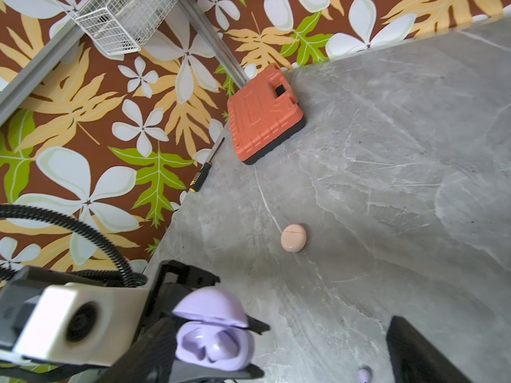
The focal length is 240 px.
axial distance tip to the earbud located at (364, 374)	10.8 centimetres
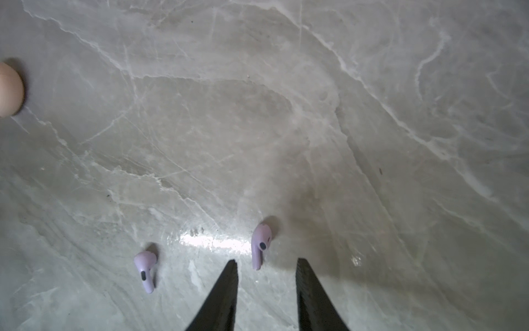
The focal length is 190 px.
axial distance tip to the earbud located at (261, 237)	3.2 centimetres
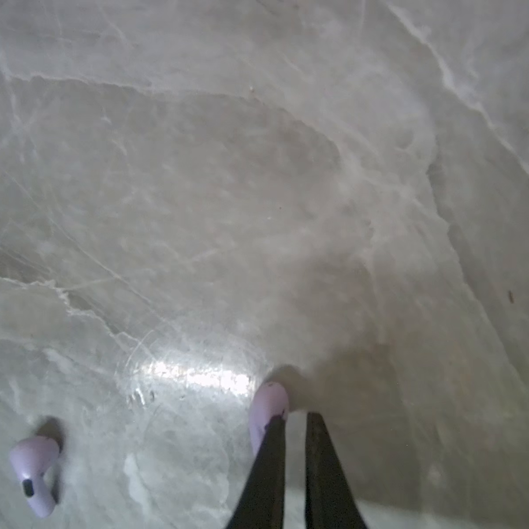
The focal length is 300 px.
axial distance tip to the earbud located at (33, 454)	0.8 centimetres
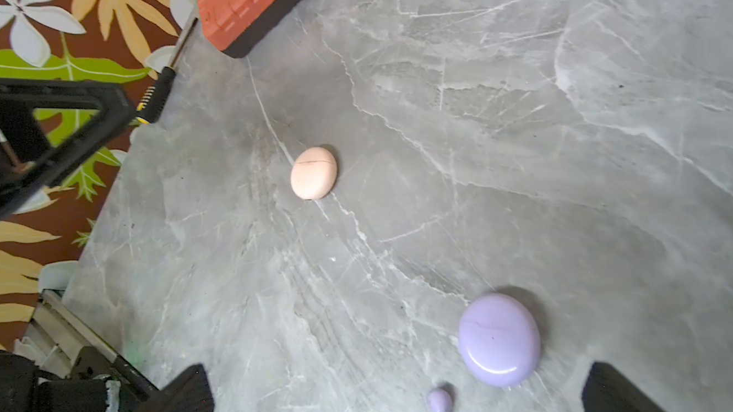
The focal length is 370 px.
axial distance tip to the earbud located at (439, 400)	9.0 centimetres
